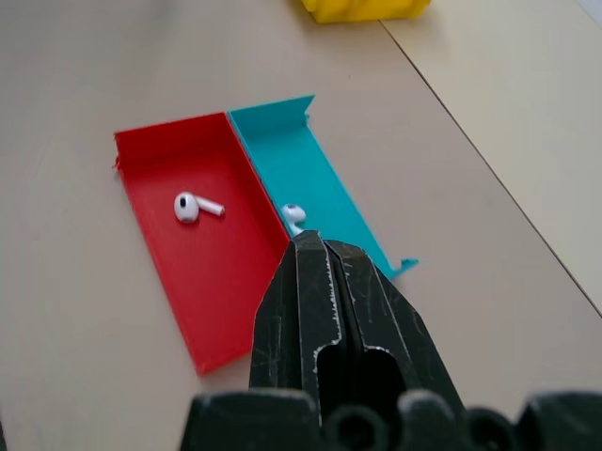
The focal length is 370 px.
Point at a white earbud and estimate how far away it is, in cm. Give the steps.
Position in the image: (186, 204)
Opposite edges: (174, 207), (224, 207)
Size in the image = 224 - 174 = 50 px
Actual size ≈ 3.1 cm
Depth = focal length * actual size / size in the image = 370 * 3.1 / 50 = 22.9 cm
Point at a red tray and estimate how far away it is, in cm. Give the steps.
Position in the image: (216, 263)
Opposite edges: (152, 256), (273, 208)
Size in the image = sqrt((273 - 152)^2 + (256 - 208)^2) = 130 px
Actual size ≈ 7.8 cm
Depth = focal length * actual size / size in the image = 370 * 7.8 / 130 = 22.2 cm
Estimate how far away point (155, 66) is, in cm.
29.0
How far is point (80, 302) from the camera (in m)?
0.201
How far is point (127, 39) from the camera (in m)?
0.294
